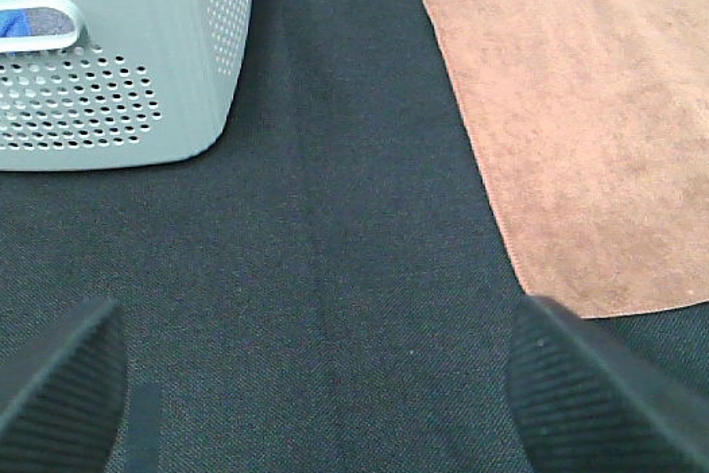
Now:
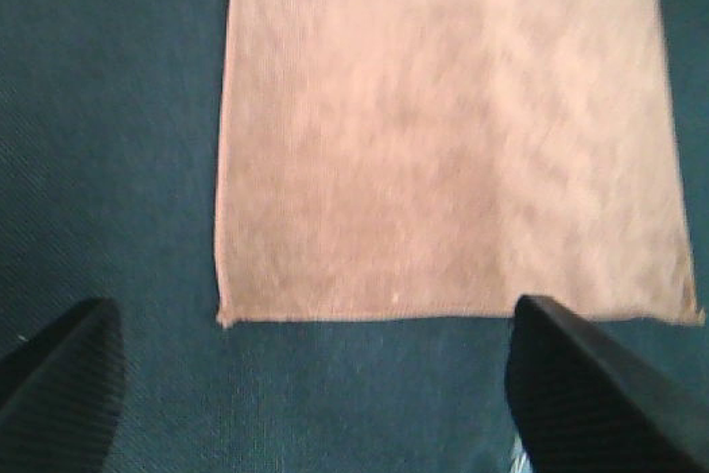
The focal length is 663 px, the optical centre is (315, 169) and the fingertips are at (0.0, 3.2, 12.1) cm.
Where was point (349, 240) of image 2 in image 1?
[626, 257]
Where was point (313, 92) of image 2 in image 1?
[550, 171]
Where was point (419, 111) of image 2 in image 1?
[645, 160]
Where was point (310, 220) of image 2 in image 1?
[586, 250]
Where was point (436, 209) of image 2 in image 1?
[695, 222]
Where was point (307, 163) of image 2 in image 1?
[566, 215]
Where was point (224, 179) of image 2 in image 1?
[507, 237]
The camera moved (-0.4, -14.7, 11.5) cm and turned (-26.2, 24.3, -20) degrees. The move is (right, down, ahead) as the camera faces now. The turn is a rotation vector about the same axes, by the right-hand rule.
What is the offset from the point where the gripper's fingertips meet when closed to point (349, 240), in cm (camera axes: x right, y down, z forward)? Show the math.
Same point in image 1: (626, 257)
Lens distortion: small
Without the rotation = (626, 257) rotated by (26.2, -24.3, 20) degrees = (336, 2)
Shift in y = 2 - 240 = -238 px
Pixels from centre = 2 - 169 = -167 px
Depth = (focal length × move down - pixels from centre × move ahead) / shift = (663 × (-14.7) - (-167) × 11.5) / (-238) = (-9746.1 - (-1920.5)) / (-238) = -7825.6 / (-238) = 32.9 cm
Right of the camera = (x - centre x) × depth / focal length = (349 - 315) × 32.9 / 663 = 1.7 cm
Down from the camera = (y - centre y) × depth / focal length = (240 - 169) × 32.9 / 663 = 3.5 cm
Offset = (right, down, depth) - fingertips = (1.7, 3.5, 32.9) - (0.0, 3.2, 12.1) = (1.7, 0.3, 20.8) cm
Is that point where the fingertips would close? no
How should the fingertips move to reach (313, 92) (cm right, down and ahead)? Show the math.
Same point in image 1: (550, 171)
Lens distortion: small
Without the rotation = (550, 171) rotated by (26.2, -24.3, 20) degrees = (308, -107)
Shift in y = -107 - 92 = -199 px
Pixels from centre = -107 - 169 = -276 px
Depth = (focal length × move down - pixels from centre × move ahead) / shift = (663 × (-14.7) - (-276) × 11.5) / (-199) = (-9746.1 - (-3174)) / (-199) = -6572.1 / (-199) = 33.0 cm
Right of the camera = (x - centre x) × depth / focal length = (313 - 315) × 33.0 / 663 = -0.1 cm
Down from the camera = (y - centre y) × depth / focal length = (92 - 169) × 33.0 / 663 = -3.8 cm
Offset = (right, down, depth) - fingertips = (-0.1, -3.8, 33.0) - (0.0, 3.2, 12.1) = (-0.1, -7.0, 20.9) cm
Is that point where the fingertips would close? no
